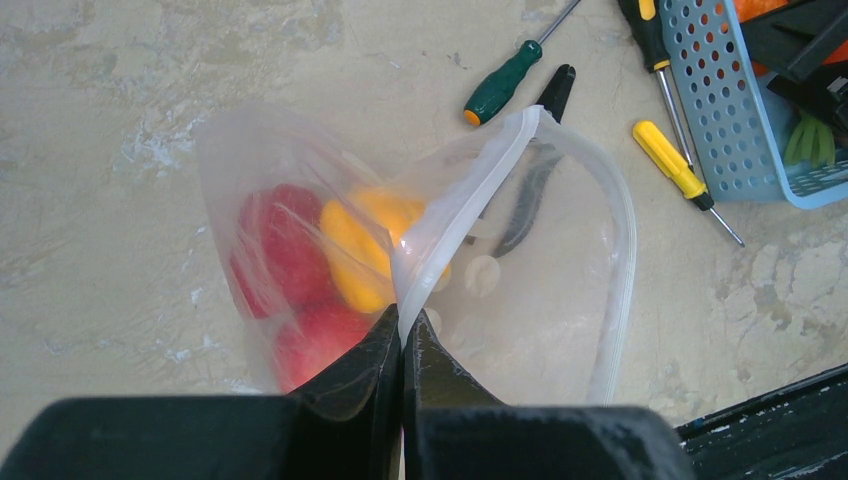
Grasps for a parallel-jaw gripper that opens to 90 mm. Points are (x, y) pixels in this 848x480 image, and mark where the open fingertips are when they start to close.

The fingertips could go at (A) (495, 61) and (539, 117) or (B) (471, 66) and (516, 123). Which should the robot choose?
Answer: B

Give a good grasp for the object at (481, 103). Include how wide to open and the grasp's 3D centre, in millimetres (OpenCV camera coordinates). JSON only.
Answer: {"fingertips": [[482, 66], [521, 107]], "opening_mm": 47, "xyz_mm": [61, -131, 365]}

